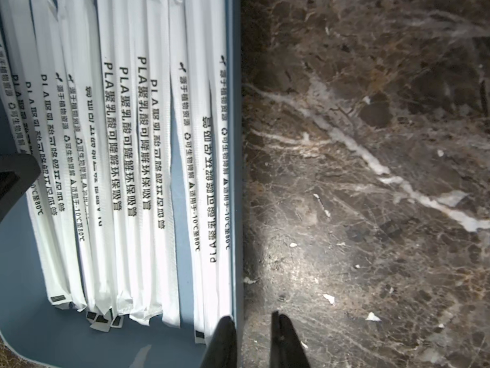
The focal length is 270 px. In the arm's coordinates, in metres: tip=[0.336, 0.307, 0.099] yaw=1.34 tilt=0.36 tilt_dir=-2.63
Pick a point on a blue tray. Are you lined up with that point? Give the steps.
Blue tray: pixel (50, 336)
Spot straight below the gripper: (284, 226)
Error right in the image ≈ -0.174 m
Error up in the image ≈ -0.092 m
Image right, in the arm's axes = (cos(yaw), sin(yaw)) = (cos(1.34), sin(1.34)) = (0.229, 0.973)
Image up, in the arm's axes = (-sin(yaw), cos(yaw)) = (-0.973, 0.229)
Move = error right × image right + error up × image up = -0.174 × (0.229, 0.973) + (-0.092) × (-0.973, 0.229) = (0.050, -0.190) m
Target = tip + move = (0.336, 0.307) + (0.050, -0.190) = (0.386, 0.117) m
Distance to move = √(0.050² + (-0.190)²) = 0.196 m
Lined up (within 0.02 m)? 0.196 ≥ 0.02, so no
